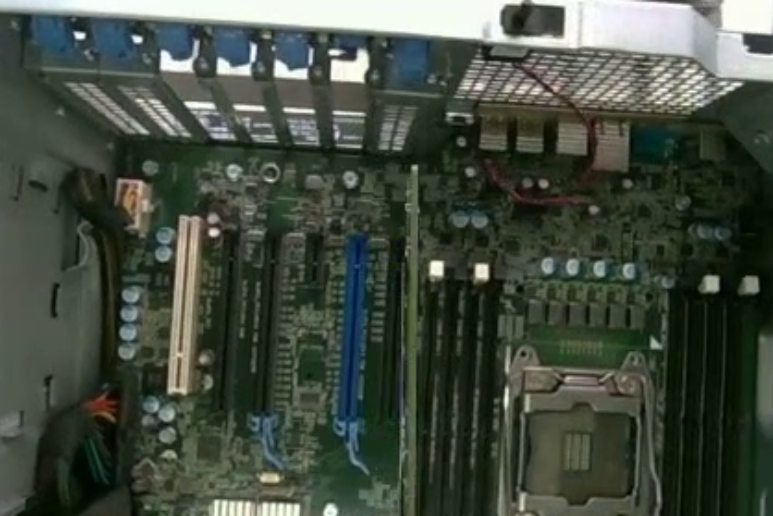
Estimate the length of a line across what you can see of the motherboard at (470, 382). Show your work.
True size ≈ 31.0 cm
Edge pixels: (125, 378), (747, 387)
Size in pixels = sqrt((747 - 125)^2 + (387 - 378)^2) = 622 px
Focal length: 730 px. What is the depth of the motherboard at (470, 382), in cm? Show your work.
Depth = focal length * true size / size in pixels = 730 * 31.0 / 622 = 36.4 cm
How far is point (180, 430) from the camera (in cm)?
36.0
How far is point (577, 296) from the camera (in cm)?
36.9
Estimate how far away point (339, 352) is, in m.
0.365
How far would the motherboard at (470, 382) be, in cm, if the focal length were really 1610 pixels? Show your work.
Depth = focal length * true size / size in pixels = 1610 * 31.0 / 622 = 80.2 cm
